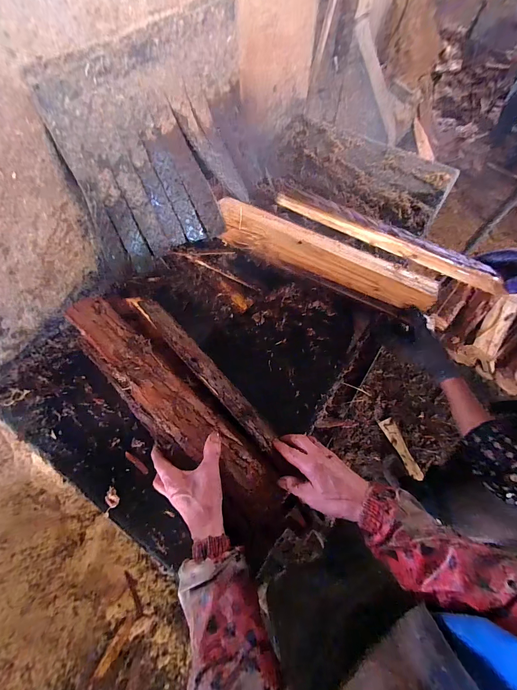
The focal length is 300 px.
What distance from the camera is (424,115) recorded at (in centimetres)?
181.4

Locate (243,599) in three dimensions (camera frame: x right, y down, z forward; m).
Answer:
(-0.018, 0.298, 0.349)

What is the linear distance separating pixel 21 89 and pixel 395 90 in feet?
6.598

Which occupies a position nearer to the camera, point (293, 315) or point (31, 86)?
point (31, 86)

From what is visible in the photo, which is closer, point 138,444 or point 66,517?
point 138,444

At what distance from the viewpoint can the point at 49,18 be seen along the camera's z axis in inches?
13.78

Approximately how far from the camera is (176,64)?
0.502 m

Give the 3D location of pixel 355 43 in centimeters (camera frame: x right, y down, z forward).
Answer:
(48.2, -149.1, 147.2)

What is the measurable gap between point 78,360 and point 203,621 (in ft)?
1.542

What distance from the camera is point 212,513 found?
39.0 centimetres

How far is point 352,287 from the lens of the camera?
2.043ft

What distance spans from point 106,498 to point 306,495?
12.57 inches

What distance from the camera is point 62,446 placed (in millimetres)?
514

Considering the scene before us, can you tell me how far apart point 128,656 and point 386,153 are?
5.896ft

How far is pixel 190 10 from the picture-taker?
0.476 metres

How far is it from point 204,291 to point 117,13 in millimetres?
418

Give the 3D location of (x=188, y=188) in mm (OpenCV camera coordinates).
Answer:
(-140, -314, 596)

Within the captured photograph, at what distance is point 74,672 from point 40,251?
1.344m

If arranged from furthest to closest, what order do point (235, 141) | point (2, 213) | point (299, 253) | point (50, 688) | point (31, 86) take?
point (50, 688)
point (235, 141)
point (299, 253)
point (2, 213)
point (31, 86)

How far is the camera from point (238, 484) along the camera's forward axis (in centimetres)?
43.2

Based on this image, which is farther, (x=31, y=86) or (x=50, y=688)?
(x=50, y=688)

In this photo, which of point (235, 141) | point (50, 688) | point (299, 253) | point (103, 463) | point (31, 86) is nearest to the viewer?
point (31, 86)

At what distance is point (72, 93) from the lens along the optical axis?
404mm
